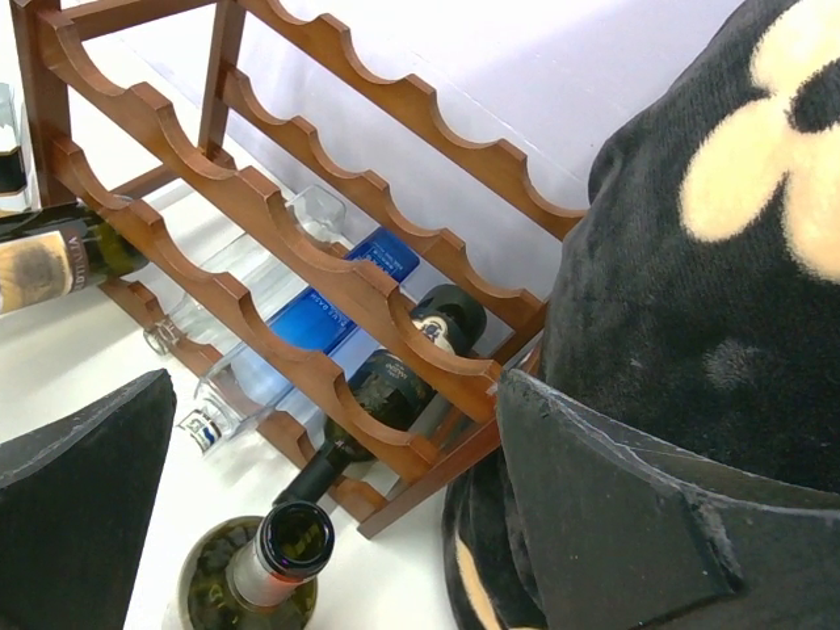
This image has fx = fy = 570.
To turn away from the wine bottle at (255, 563), should the wrist camera pan left or right? Right
If this photo were flipped left-to-right, on which side would the wine bottle at (255, 563) appear, left or right? Right
